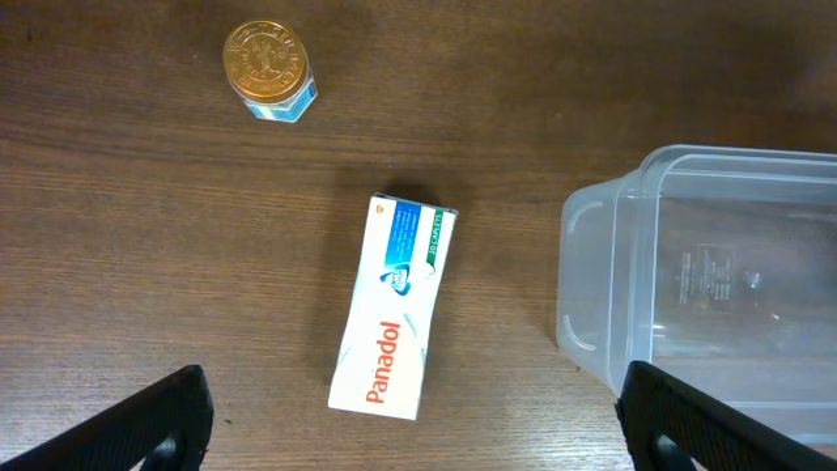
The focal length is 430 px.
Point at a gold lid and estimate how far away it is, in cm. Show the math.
Pixel: (266, 59)
Edge pixels: (224, 62), (306, 62)
Span in pixels = 306 - 224 = 82 px
Real span: about 3.9 cm
Distance = focal length * real span / span in pixels = 430 * 3.9 / 82 = 20.5 cm
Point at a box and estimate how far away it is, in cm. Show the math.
Pixel: (379, 373)
Edge pixels: (371, 413), (413, 203)
Span in pixels = sqrt((413 - 371)^2 + (413 - 203)^2) = 214 px
Real span: about 11.8 cm
Distance = focal length * real span / span in pixels = 430 * 11.8 / 214 = 23.7 cm
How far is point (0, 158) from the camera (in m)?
0.23
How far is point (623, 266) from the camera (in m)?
0.19
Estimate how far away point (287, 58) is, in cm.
20.7
